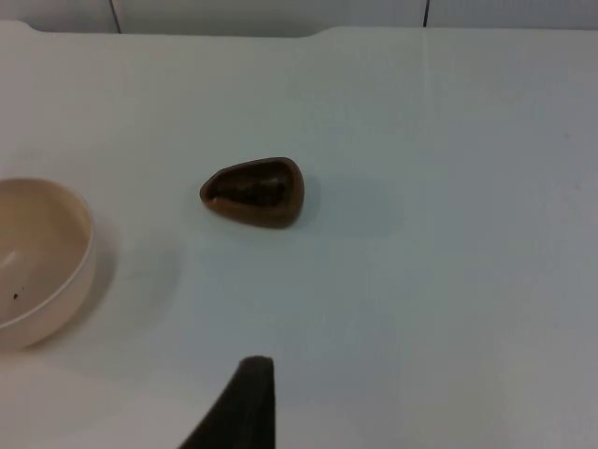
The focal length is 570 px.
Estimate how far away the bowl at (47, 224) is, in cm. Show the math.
Real span ≈ 12.3 cm
Opposite edges: (47, 181), (47, 336)
Span in the image = 336 - 181 = 155 px
Distance = focal length × real span / span in the image = 570 × 12.3 / 155 = 45.2 cm
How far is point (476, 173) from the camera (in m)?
0.547
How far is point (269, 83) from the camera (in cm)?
65.0
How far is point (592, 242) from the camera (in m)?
0.488
